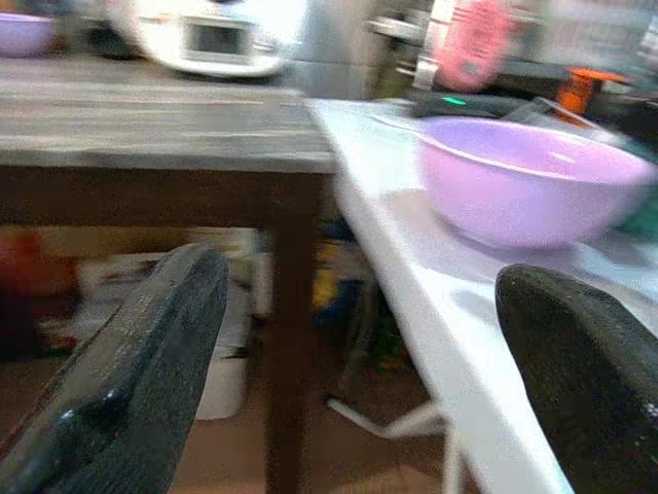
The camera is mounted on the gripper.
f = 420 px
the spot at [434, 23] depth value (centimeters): 70.4
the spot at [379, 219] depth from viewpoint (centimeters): 33.2
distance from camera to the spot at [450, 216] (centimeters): 28.8
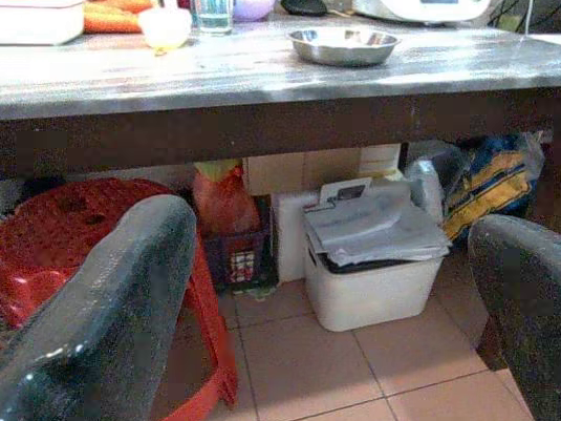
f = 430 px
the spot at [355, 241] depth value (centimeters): 96.8
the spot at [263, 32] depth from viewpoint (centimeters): 77.8
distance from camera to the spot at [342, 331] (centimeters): 108.4
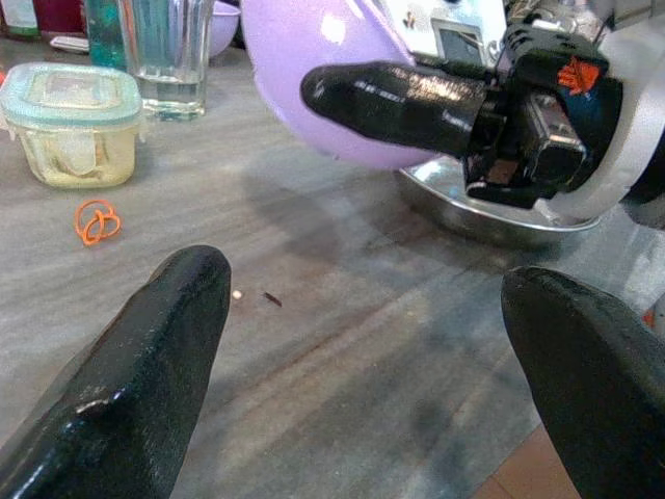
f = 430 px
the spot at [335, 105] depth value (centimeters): 15.4
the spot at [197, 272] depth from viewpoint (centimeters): 8.3
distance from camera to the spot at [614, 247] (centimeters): 30.3
